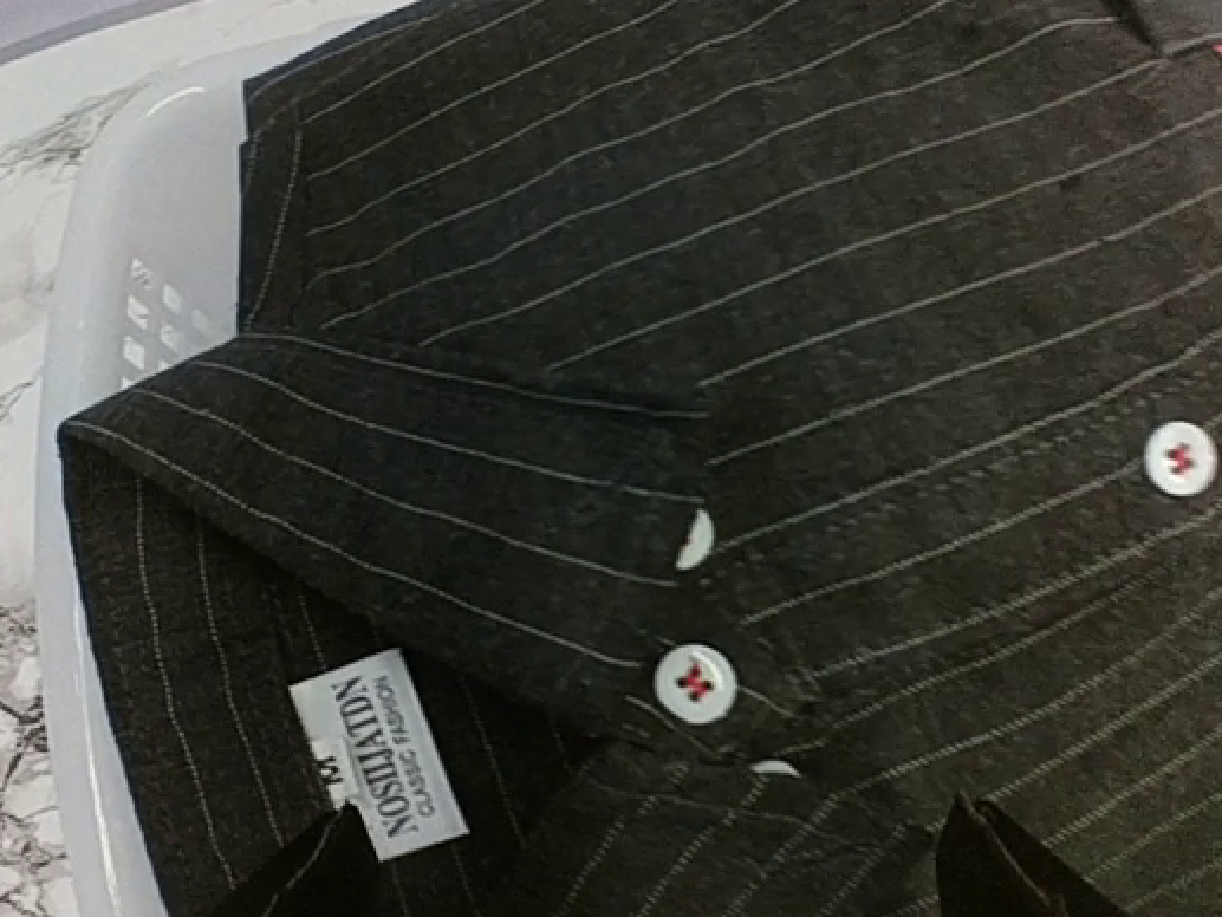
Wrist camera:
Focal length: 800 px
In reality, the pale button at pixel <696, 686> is 11 mm wide.
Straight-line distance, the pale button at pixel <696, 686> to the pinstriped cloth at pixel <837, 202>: 75 mm.
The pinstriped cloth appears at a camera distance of 117 mm.
